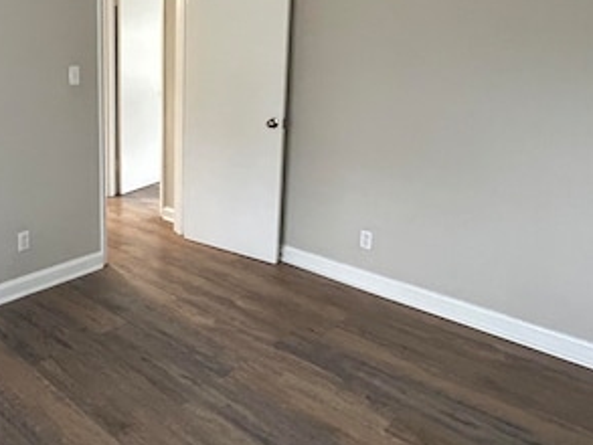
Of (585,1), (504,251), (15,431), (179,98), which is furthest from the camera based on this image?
(179,98)

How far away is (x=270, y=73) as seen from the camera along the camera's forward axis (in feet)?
11.1

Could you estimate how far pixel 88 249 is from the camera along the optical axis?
325 centimetres

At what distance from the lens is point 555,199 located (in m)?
2.89

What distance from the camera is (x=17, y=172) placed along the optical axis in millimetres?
2704

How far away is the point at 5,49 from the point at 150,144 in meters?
2.84

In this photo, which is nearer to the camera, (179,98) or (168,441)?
(168,441)

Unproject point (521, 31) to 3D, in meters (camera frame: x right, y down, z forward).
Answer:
(1.02, -0.92, 2.76)

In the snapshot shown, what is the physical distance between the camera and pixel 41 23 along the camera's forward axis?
8.46 feet

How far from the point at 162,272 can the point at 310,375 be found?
1.26 m

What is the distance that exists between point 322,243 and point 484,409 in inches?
52.2

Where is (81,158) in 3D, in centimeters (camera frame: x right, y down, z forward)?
(-129, -37, 304)

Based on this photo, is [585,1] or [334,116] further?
[334,116]

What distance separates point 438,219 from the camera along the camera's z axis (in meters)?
3.20

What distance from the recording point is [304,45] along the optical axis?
3.35 m

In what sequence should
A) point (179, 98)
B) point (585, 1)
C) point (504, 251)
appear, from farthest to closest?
point (179, 98) > point (504, 251) > point (585, 1)

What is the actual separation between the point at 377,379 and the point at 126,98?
11.1 feet

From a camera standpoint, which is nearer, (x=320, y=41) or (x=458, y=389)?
(x=458, y=389)

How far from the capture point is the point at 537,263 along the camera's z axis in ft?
9.88

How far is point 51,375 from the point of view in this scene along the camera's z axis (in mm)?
2334

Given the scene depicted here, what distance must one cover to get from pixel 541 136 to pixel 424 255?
2.83 feet

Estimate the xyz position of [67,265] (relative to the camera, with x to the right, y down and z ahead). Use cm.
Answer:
(-139, 27, 314)

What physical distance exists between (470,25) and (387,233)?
3.98 feet
